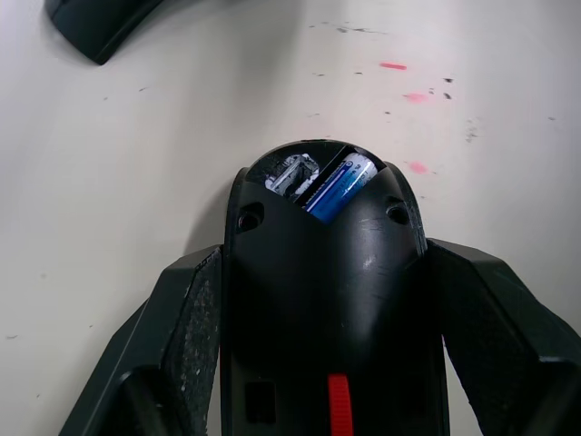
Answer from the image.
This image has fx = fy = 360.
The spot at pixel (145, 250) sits 12.1 cm from the camera.
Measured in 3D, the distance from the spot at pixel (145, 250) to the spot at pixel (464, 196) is 11.6 cm.
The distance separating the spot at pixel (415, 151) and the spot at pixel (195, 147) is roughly 8.7 cm.
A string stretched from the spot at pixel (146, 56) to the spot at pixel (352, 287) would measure 14.2 cm.
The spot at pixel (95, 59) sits 15.4 cm from the camera.
